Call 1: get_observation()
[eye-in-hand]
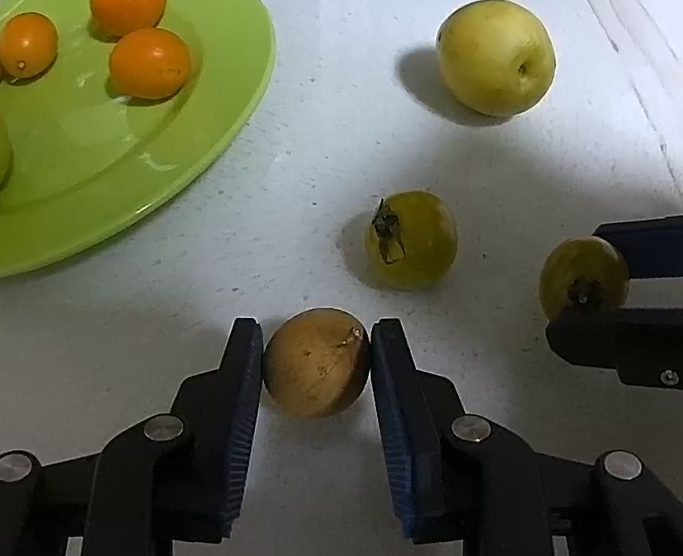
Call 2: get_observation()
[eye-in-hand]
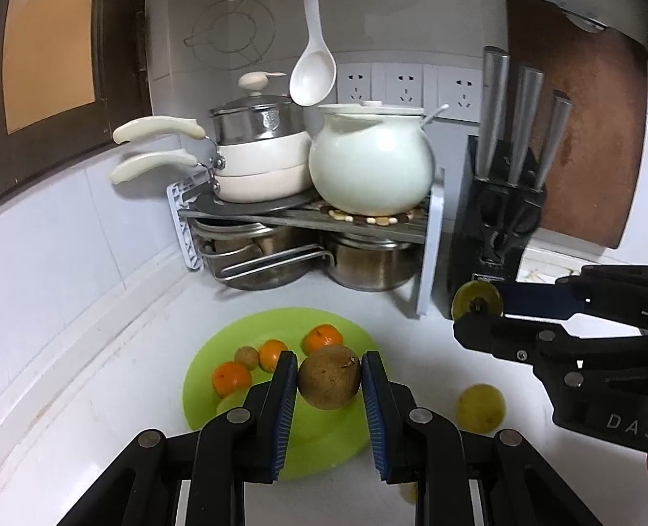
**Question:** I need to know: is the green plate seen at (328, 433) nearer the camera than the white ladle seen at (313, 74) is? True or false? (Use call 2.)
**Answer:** true

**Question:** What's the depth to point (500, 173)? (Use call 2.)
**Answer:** The camera is 26.2 centimeters from point (500, 173).

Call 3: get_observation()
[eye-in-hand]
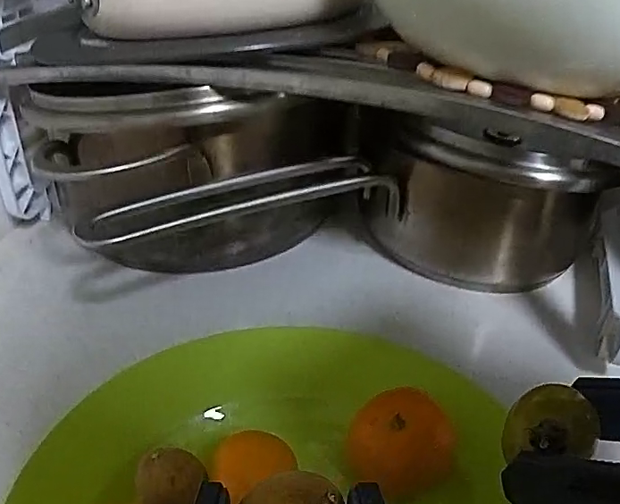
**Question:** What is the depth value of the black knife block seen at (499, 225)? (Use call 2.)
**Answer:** I'd say 28.6 centimeters.

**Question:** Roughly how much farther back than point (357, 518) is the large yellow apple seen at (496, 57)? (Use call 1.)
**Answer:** I'd say 4.6 centimeters.

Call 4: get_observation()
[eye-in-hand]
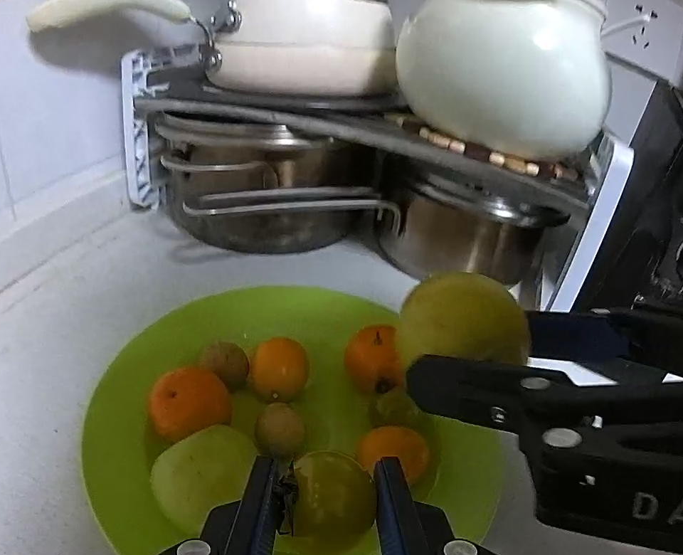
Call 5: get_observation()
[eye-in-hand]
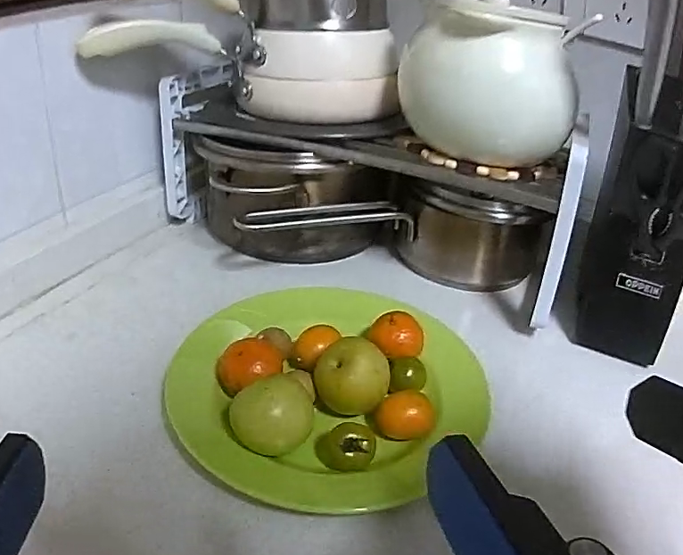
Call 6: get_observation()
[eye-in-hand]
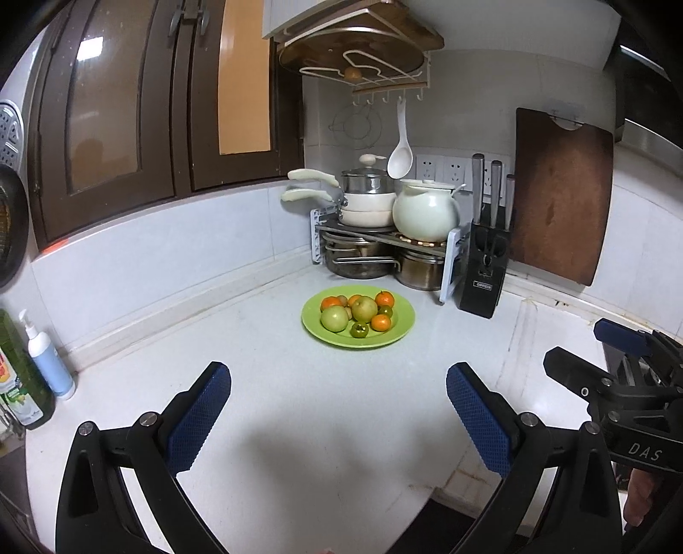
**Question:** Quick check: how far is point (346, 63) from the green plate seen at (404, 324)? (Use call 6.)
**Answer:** Best guess: 55.9 centimeters.

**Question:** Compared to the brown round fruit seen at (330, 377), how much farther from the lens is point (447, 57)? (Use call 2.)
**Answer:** It's 25.5 centimeters farther away.

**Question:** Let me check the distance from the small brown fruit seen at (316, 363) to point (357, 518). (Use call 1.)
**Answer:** That's roughly 4.9 centimeters.

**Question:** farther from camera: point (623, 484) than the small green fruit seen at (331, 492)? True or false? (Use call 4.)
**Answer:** false

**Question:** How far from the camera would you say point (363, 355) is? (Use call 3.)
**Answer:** It's about 24.2 centimeters away.

